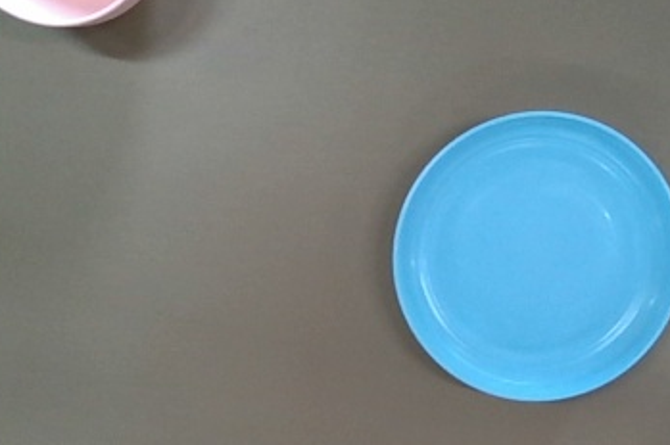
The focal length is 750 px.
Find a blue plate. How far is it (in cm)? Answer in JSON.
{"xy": [540, 229], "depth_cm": 52.3}
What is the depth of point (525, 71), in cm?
50.9
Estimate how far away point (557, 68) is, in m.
0.508
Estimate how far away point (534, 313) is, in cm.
53.4
